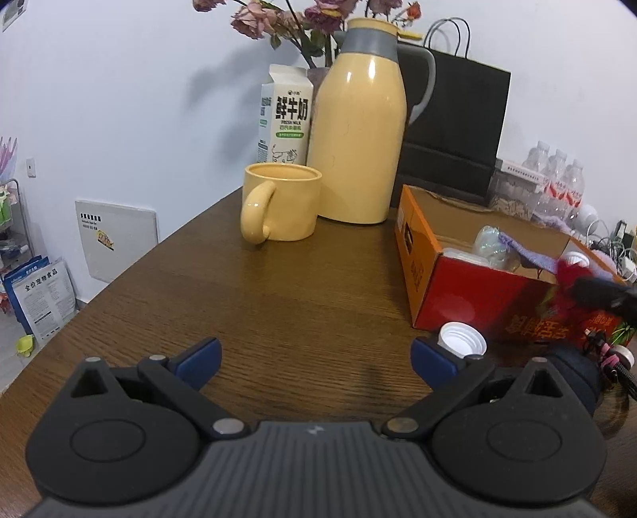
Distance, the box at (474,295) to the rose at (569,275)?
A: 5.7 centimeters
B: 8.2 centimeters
B: 8.2 centimeters

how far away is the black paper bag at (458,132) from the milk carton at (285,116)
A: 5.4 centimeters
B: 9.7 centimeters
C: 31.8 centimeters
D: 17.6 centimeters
C: 31.8 centimeters

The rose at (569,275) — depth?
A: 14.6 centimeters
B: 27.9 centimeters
A: 14.6 centimeters

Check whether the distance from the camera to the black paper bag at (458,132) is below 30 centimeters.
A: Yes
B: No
B: No

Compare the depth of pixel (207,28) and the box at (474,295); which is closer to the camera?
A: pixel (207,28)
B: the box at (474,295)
B: the box at (474,295)

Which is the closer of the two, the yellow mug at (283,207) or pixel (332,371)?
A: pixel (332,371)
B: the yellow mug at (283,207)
A: pixel (332,371)

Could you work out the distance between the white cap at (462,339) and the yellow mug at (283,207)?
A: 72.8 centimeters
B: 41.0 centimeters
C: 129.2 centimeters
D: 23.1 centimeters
D: 23.1 centimeters

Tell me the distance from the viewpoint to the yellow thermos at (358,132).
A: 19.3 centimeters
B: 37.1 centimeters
B: 37.1 centimeters

